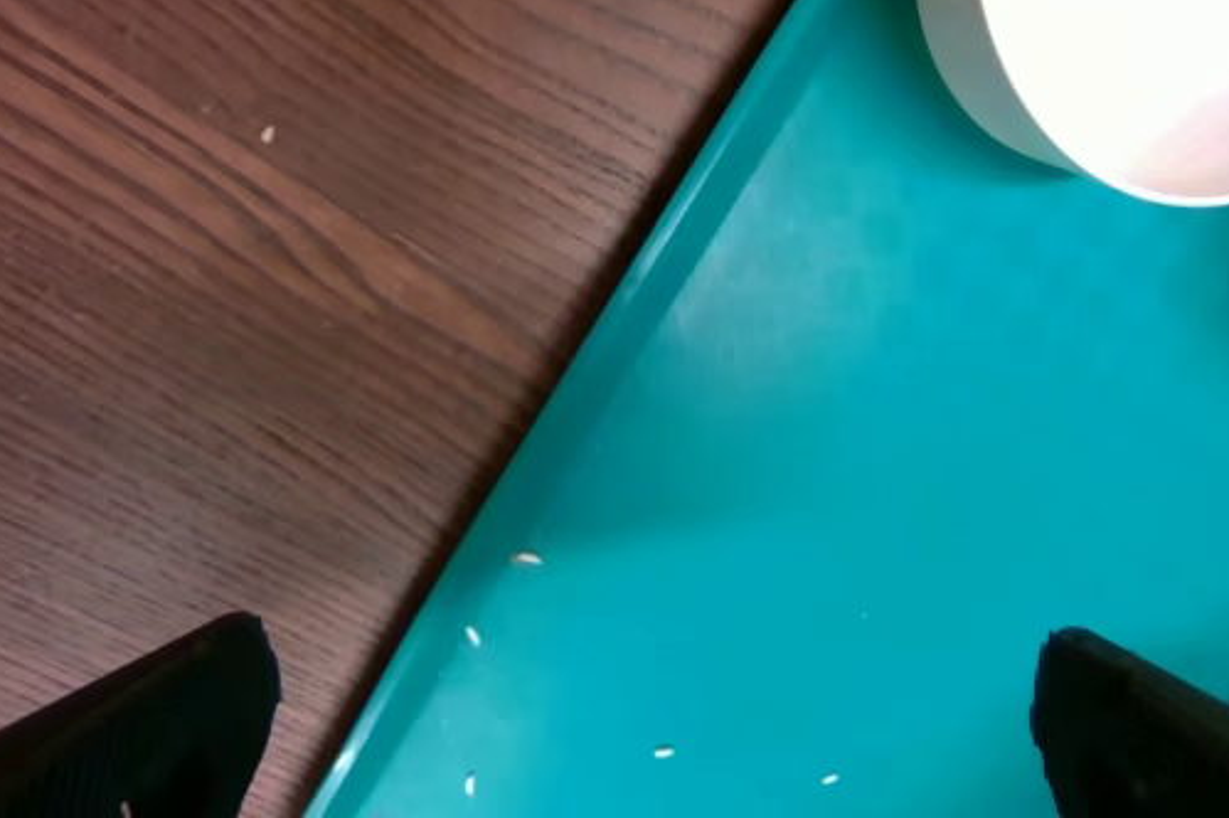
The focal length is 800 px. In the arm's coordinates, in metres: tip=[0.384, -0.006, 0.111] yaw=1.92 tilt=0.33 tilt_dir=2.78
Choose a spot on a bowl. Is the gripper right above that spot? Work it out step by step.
Bowl: pixel (1178, 62)
Spot straight below the gripper: (557, 421)
Error right in the image ≈ 0.160 m
Error up in the image ≈ 0.092 m
Image right, in the arm's axes = (cos(yaw), sin(yaw)) = (cos(1.92), sin(1.92)) = (-0.342, 0.940)
Image up, in the arm's axes = (-sin(yaw), cos(yaw)) = (-0.940, -0.342)
Move = error right * image right + error up * image up = 0.160 * (-0.342, 0.940) + 0.092 * (-0.940, -0.342) = (-0.141, 0.119) m
Target = tip + move = (0.384, -0.006) + (-0.141, 0.119) = (0.243, 0.113) m
Distance to move = sqrt((-0.141)^2 + 0.119^2) = 0.185 m
Lined up (within 0.02 m)? 0.185 >= 0.02, so no
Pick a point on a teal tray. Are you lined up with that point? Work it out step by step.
Teal tray: pixel (942, 425)
Spot straight below the gripper: (557, 421)
Error right in the image ≈ 0.108 m
Error up in the image ≈ -0.006 m
Image right, in the arm's axes = (cos(yaw), sin(yaw)) = (cos(1.92), sin(1.92)) = (-0.342, 0.940)
Image up, in the arm's axes = (-sin(yaw), cos(yaw)) = (-0.940, -0.342)
Move = error right * image right + error up * image up = 0.108 * (-0.342, 0.940) + (-0.006) * (-0.940, -0.342) = (-0.031, 0.104) m
Target = tip + move = (0.384, -0.006) + (-0.031, 0.104) = (0.353, 0.098) m
Distance to move = sqrt((-0.031)^2 + 0.104^2) = 0.109 m
Lined up (within 0.02 m)? 0.109 >= 0.02, so no
